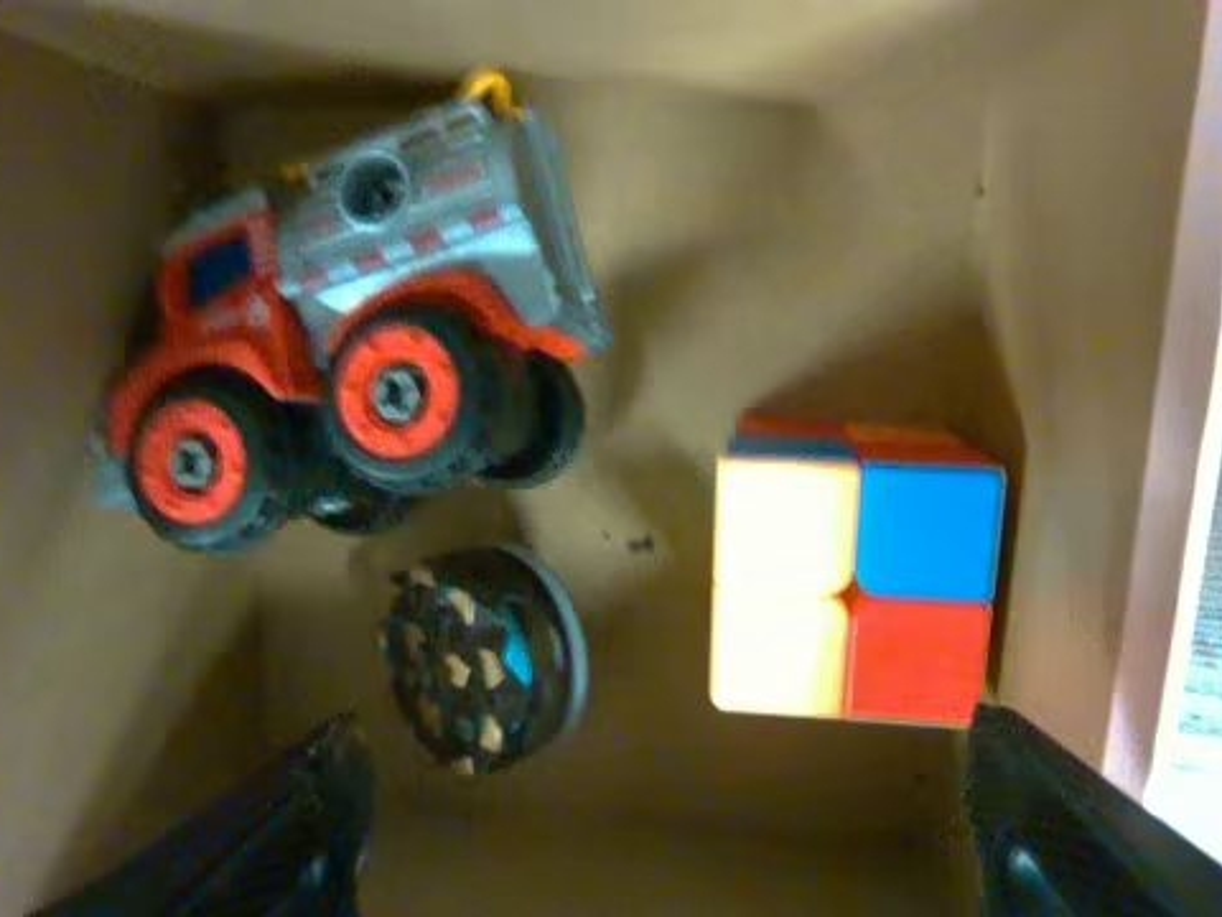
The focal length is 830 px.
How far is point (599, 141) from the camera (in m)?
0.188
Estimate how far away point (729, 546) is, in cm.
15.4
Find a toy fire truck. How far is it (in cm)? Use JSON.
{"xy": [352, 383], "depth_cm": 14.2}
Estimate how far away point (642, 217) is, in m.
0.192
